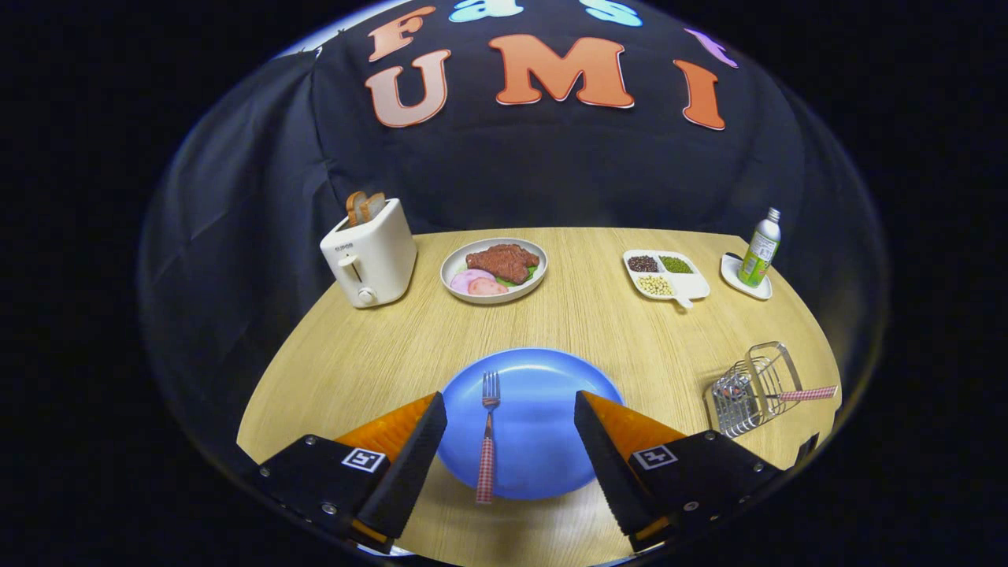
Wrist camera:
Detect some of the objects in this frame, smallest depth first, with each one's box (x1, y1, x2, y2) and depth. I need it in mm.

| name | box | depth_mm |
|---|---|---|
| blue plate | [438, 348, 623, 500] | 210 |
| fork with checkered handle | [476, 371, 500, 504] | 276 |
| white divided plate | [623, 250, 710, 309] | 373 |
| white toaster | [320, 198, 417, 309] | 381 |
| bread slice | [360, 192, 386, 222] | 392 |
| bread slice | [346, 191, 367, 227] | 406 |
| brown fried meat | [466, 244, 539, 284] | 467 |
| white divided plate | [440, 238, 548, 305] | 511 |

